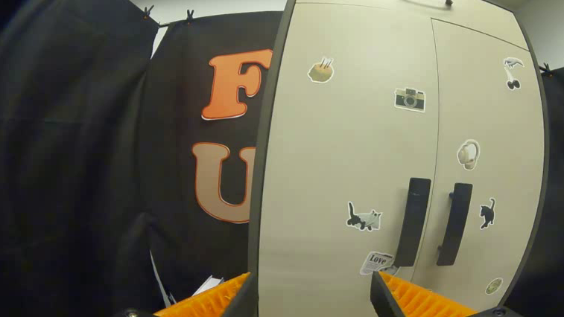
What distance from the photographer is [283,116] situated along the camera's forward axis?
1.122 feet

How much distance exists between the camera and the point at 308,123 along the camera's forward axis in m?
0.337

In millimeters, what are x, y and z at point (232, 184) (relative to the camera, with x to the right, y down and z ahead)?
(-175, 104, 823)

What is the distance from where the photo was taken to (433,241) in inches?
11.83

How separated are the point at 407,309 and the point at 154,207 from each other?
95.8 centimetres

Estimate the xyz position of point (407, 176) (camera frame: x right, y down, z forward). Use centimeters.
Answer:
(18.3, 3.0, 31.3)

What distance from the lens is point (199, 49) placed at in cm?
88.3

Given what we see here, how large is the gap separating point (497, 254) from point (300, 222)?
0.394m

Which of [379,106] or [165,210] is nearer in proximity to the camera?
[379,106]

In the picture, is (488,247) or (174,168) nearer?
(488,247)

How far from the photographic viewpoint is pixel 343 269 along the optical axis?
1.064 feet

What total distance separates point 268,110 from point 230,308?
0.981ft

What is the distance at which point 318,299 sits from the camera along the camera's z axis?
0.329 m

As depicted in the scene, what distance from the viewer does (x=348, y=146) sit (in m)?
0.328

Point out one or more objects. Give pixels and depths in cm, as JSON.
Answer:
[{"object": "beige cabinet", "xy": [363, 152], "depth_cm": 32.4}]

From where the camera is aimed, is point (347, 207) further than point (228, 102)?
No

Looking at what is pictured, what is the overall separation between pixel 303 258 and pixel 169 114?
2.668 ft

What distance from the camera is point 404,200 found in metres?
0.312
